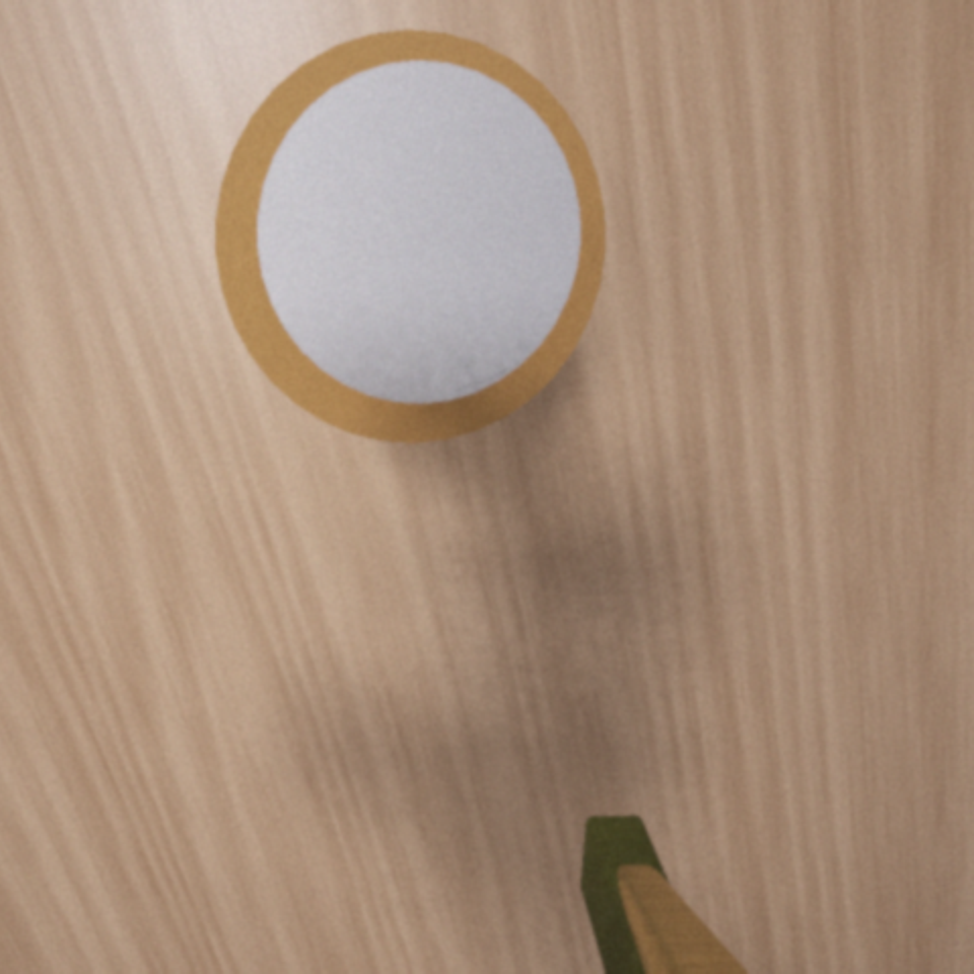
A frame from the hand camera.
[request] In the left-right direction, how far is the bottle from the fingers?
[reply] right: 14 millimetres
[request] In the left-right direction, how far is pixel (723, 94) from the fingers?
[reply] right: 90 millimetres
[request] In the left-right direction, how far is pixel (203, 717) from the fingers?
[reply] left: 47 millimetres
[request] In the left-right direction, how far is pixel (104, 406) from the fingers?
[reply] left: 65 millimetres
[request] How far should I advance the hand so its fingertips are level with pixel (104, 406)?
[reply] roughly 122 millimetres
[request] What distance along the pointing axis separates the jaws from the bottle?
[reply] roughly 7 millimetres
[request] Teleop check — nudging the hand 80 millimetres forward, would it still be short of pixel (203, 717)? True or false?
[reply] true
